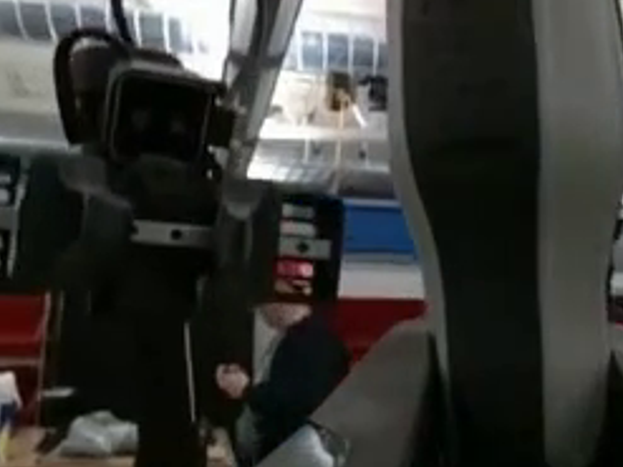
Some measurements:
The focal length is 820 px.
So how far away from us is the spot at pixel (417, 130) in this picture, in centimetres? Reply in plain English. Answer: The distance from the camera to the spot at pixel (417, 130) is 8.6cm.
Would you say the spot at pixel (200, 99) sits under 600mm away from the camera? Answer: Yes
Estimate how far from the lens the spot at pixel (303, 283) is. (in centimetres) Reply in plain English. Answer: The depth of the spot at pixel (303, 283) is 43.3cm.
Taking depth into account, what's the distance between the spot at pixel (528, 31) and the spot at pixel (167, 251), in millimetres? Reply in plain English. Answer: Between the spot at pixel (528, 31) and the spot at pixel (167, 251), the distance is 326mm.
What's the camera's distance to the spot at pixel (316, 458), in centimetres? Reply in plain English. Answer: The camera is separated from the spot at pixel (316, 458) by 6.7cm.
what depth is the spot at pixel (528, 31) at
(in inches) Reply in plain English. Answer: The spot at pixel (528, 31) is at a depth of 3.1in.
